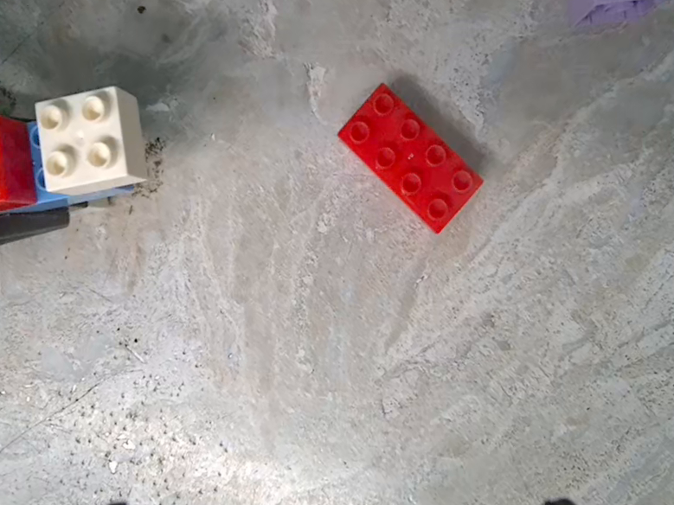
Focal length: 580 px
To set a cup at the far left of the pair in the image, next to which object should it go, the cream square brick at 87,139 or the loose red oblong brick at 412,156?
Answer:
the cream square brick
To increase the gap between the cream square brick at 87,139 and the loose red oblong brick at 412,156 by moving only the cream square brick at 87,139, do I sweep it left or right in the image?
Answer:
left
